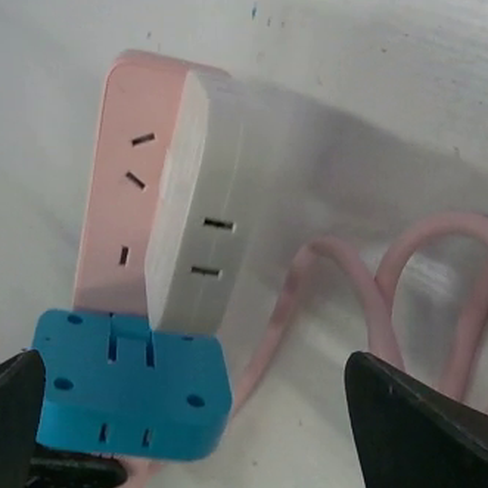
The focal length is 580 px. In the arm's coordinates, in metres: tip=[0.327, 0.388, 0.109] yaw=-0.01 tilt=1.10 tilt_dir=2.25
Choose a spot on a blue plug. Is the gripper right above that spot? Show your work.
Blue plug: pixel (136, 391)
Spot straight below the gripper: (400, 327)
Offset right in the image ≈ -0.030 m
Offset up in the image ≈ -0.014 m
Image right, in the arm's axes = (cos(yaw), sin(yaw)) = (cos(-0.01), sin(-0.01)) = (1.000, -0.010)
Image up, in the arm's axes = (-sin(yaw), cos(yaw)) = (0.010, 1.000)
Move = offset right × image right + offset up × image up = -0.030 × (1.000, -0.010) + (-0.014) × (0.010, 1.000) = (-0.030, -0.014) m
New position = tip + move = (0.327, 0.388) + (-0.030, -0.014) = (0.297, 0.374) m
Length of the move = √((-0.030)² + (-0.014)²) = 0.033 m
Lined up (within 0.02 m)? 0.033 ≥ 0.02, so no
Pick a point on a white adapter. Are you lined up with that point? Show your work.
White adapter: pixel (214, 177)
Spot straight below the gripper: (400, 327)
Offset right in the image ≈ 0.000 m
Offset up in the image ≈ 0.048 m
Image right, in the arm's axes = (cos(yaw), sin(yaw)) = (cos(-0.01), sin(-0.01)) = (1.000, -0.010)
Image up, in the arm's axes = (-sin(yaw), cos(yaw)) = (0.010, 1.000)
Move = offset right × image right + offset up × image up = 0.000 × (1.000, -0.010) + 0.048 × (0.010, 1.000) = (0.000, 0.048) m
New position = tip + move = (0.327, 0.388) + (0.000, 0.048) = (0.327, 0.436) m
Length of the move = √(0.000² + 0.048²) = 0.048 m
Lined up (within 0.02 m)? 0.048 ≥ 0.02, so no
